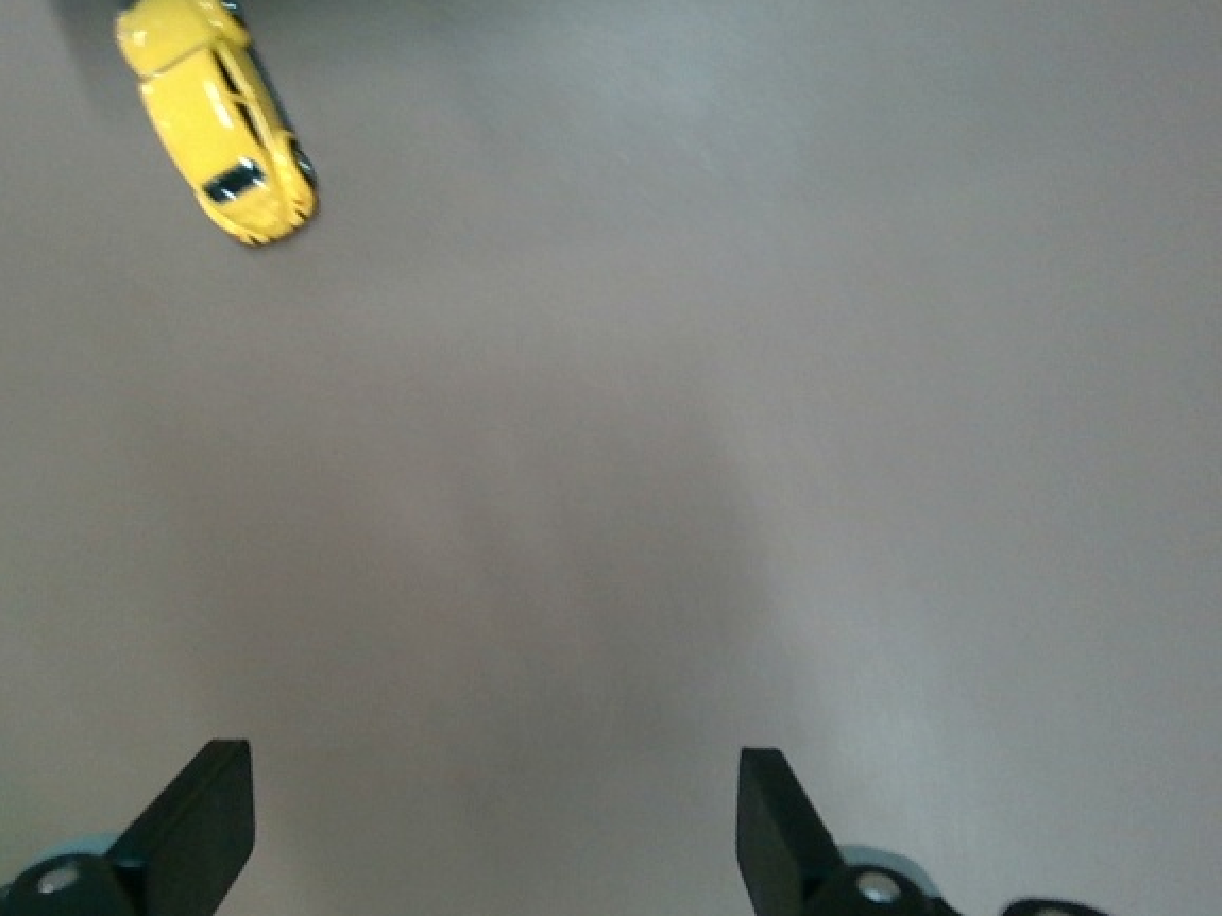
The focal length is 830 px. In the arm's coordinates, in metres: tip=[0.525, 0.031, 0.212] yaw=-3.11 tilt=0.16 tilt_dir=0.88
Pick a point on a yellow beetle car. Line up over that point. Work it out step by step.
Yellow beetle car: pixel (209, 100)
Spot straight below the gripper: (577, 517)
Gap right in the image ~ -0.143 m
Gap up in the image ~ 0.180 m
Image right, in the arm's axes = (cos(yaw), sin(yaw)) = (cos(-3.11), sin(-3.11)) = (-1.000, -0.032)
Image up, in the arm's axes = (-sin(yaw), cos(yaw)) = (0.032, -1.000)
Move = gap right * image right + gap up * image up = -0.143 * (-1.000, -0.032) + 0.180 * (0.032, -1.000) = (0.149, -0.175) m
Target = tip + move = (0.525, 0.031) + (0.149, -0.175) = (0.674, -0.144) m
Distance to move = sqrt(0.149**2 + (-0.175)**2) = 0.230 m
Lined up already (within 0.02 m)? 0.230 >= 0.02, so no
